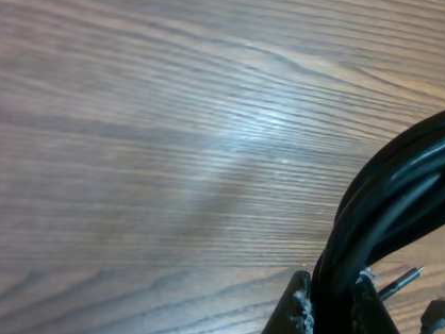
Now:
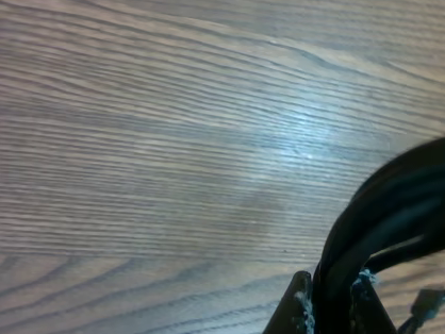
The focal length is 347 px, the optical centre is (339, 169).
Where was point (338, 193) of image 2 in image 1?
[312, 196]
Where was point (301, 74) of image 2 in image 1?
[276, 79]
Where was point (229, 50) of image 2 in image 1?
[202, 52]
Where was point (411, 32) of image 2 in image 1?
[382, 39]
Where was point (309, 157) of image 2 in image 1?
[284, 162]
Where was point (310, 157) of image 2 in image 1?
[285, 162]
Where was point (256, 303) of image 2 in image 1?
[232, 308]
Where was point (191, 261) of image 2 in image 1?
[165, 269]
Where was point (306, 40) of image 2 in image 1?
[280, 44]
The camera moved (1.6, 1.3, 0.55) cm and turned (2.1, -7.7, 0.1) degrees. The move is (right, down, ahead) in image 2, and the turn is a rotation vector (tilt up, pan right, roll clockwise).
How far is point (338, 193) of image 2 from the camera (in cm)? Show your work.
Match in image 1: (312, 196)
Lens distortion: small
With the camera's turn undone = (312, 196) rotated by (-2.1, 7.7, -0.1) degrees = (359, 209)
Shift in x = 359 - 338 = 21 px
Pixels from centre = 359 - 339 = 20 px
Depth = (focal length × move right - pixels from centre × move ahead) / shift = (347 × 1.6 - 20 × 0.55) / 21 = (555.2 - 11) / 21 = 544.2 / 21 = 25.9 cm
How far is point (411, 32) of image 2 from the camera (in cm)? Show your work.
Match in image 1: (382, 39)
Lens distortion: small
With the camera's turn undone = (382, 39) rotated by (-2.1, 7.7, -0.1) degrees = (429, 50)
Shift in x = 429 - 411 = 18 px
Pixels from centre = 429 - 339 = 90 px
Depth = (focal length × move right - pixels from centre × move ahead) / shift = (347 × 1.6 - 90 × 0.55) / 18 = (555.2 - 49.5) / 18 = 505.7 / 18 = 28.1 cm
